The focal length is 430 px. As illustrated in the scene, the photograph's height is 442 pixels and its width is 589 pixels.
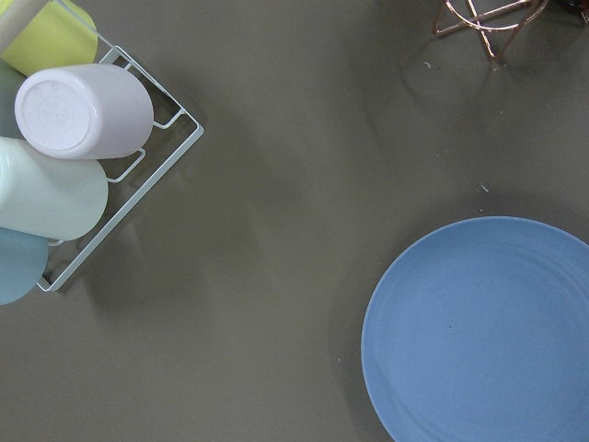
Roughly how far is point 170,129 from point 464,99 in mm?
283

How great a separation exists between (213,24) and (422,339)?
366mm

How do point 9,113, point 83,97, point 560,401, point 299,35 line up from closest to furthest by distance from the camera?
point 83,97, point 9,113, point 560,401, point 299,35

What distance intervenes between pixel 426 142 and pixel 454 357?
193 mm

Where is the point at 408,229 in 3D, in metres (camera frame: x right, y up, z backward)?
(0.103, -0.006, -0.390)

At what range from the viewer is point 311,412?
15.23 inches

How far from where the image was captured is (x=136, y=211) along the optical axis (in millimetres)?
428

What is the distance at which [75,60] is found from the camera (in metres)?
0.35

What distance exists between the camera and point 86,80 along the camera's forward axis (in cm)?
27.6

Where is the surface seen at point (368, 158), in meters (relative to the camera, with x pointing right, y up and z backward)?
(0.069, 0.060, -0.400)

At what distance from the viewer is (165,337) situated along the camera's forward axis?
0.41m

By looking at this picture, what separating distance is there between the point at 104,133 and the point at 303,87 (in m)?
0.20

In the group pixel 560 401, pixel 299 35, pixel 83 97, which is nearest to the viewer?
pixel 83 97

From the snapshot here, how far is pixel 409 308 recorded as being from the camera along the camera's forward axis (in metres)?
0.38

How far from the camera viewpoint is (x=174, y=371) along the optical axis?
40.8 centimetres

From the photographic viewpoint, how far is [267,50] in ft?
1.39

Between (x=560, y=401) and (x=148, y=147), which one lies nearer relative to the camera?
(x=560, y=401)

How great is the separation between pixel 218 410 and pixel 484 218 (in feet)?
0.96

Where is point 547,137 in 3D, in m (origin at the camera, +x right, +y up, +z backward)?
(0.224, 0.076, -0.380)

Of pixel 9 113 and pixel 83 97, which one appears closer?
pixel 83 97

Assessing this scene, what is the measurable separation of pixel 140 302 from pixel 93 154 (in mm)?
177

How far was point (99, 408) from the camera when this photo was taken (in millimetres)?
415
